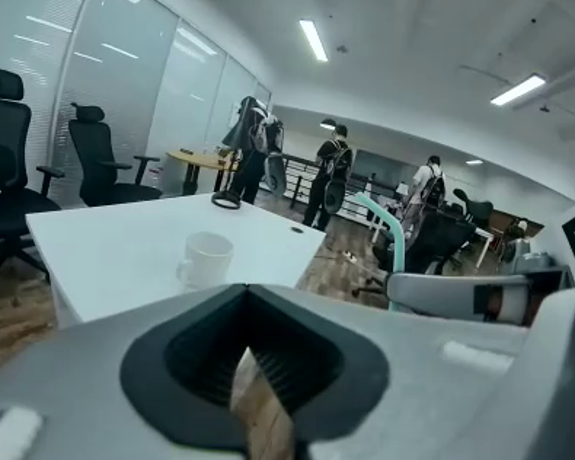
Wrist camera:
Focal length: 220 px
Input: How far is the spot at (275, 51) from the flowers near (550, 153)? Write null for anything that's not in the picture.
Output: null
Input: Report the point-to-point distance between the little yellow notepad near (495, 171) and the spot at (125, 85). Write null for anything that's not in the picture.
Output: null
